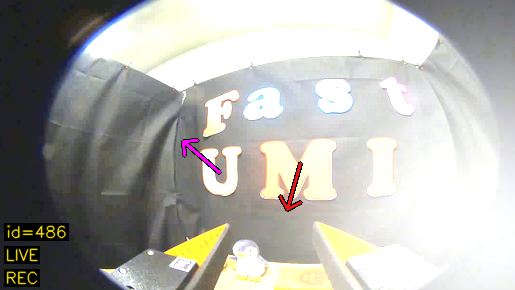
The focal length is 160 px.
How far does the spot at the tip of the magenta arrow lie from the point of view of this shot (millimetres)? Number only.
1145
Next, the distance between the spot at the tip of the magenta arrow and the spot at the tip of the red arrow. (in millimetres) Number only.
942
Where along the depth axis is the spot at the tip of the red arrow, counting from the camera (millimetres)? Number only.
678
